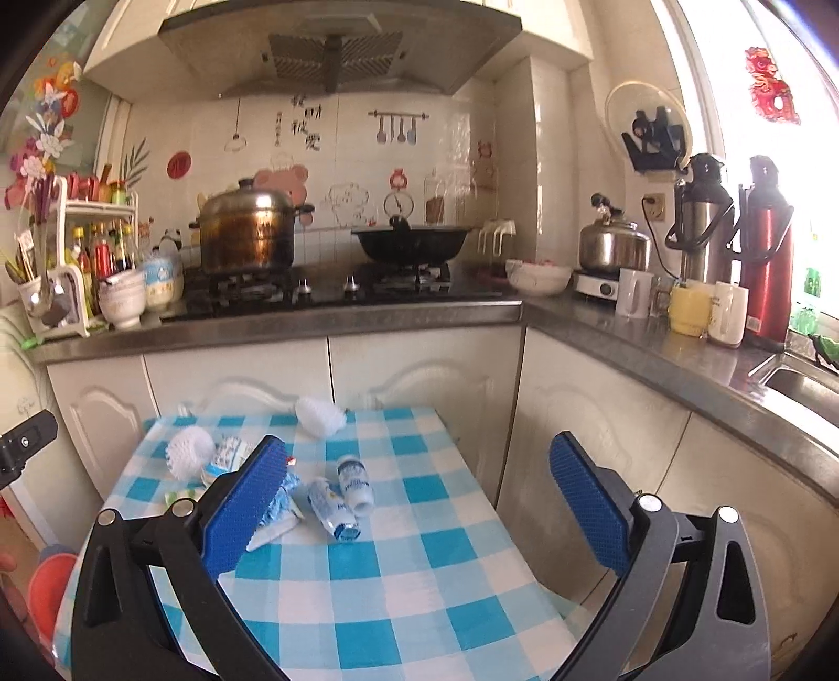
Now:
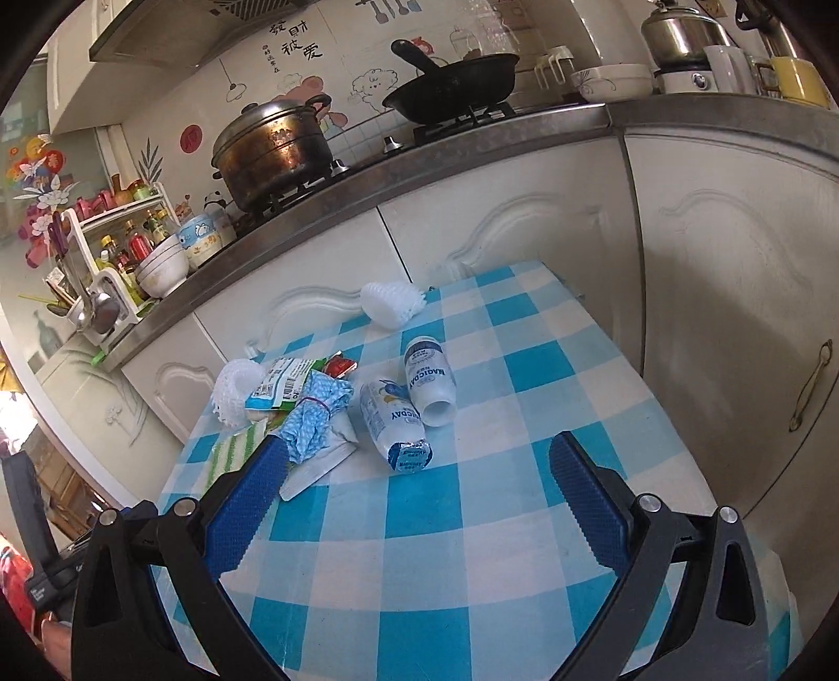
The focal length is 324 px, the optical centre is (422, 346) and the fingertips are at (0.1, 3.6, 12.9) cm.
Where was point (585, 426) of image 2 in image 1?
[453, 529]
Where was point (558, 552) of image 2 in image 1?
[439, 592]
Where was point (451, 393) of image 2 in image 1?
[371, 497]
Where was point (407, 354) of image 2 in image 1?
[341, 466]
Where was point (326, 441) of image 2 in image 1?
[282, 514]
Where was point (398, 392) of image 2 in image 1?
[335, 490]
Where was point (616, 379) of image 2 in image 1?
[476, 505]
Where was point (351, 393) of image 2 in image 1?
[300, 484]
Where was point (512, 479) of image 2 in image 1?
[408, 553]
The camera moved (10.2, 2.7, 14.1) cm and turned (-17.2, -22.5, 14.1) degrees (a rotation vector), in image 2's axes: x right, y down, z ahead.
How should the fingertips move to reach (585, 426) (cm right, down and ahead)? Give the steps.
Match in image 1: (453, 529)
Lens distortion: too large to triangulate
Depth ≈ 21.2 cm
Right of the camera ≈ 12.1 cm
Down from the camera ≈ 5.9 cm
Offset = (right, down, depth) - fingertips = (12.1, 5.9, 21.2) - (0.1, 3.6, 12.9) = (12.0, 2.3, 8.3) cm
If I closed now, would that point be between the fingertips? no
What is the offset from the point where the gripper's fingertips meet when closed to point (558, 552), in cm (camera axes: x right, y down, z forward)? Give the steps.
Match in image 1: (439, 592)
Lens distortion: too large to triangulate
Depth ≈ 14.8 cm
Right of the camera ≈ 8.0 cm
Down from the camera ≈ 12.0 cm
Offset = (right, down, depth) - fingertips = (8.0, 12.0, 14.8) - (0.1, 3.6, 12.9) = (7.9, 8.4, 1.9) cm
If I closed now, would that point be between the fingertips? no
